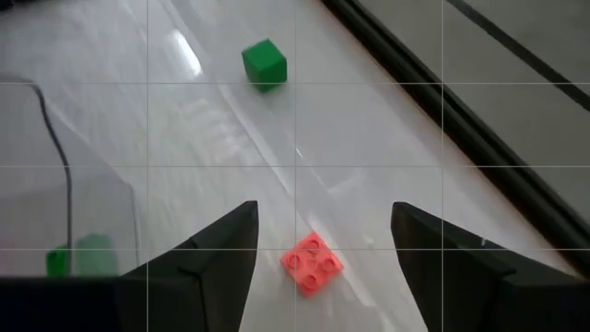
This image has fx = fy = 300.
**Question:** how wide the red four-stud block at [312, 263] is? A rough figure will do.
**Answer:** 33 mm

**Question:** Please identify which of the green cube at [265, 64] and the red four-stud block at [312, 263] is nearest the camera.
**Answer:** the red four-stud block

